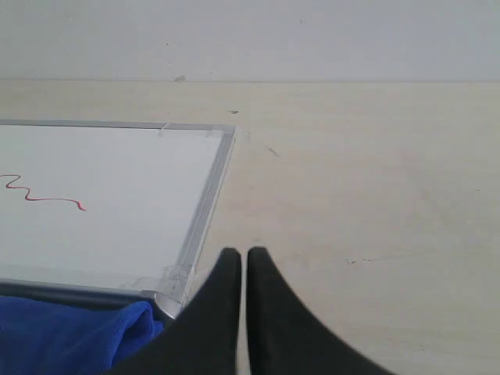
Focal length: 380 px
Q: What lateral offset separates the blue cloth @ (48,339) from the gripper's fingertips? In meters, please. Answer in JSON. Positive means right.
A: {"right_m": -0.138}
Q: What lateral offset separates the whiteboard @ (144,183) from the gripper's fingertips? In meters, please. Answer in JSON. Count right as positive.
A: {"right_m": -0.117}
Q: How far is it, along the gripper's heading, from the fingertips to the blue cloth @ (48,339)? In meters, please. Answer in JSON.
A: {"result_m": 0.112}
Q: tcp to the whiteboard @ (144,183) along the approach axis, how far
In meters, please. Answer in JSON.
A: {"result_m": 0.314}
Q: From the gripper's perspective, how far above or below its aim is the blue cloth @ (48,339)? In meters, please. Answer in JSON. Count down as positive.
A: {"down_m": 0.132}
